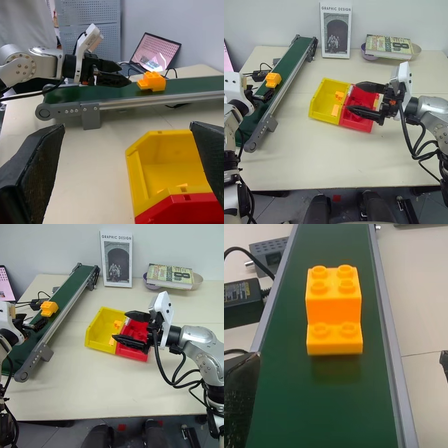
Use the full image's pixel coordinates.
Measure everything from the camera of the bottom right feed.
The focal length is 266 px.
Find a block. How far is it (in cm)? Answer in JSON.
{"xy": [333, 308], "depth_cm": 15.2}
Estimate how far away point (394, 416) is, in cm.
13.4
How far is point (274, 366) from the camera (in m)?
0.16
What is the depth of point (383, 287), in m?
0.22
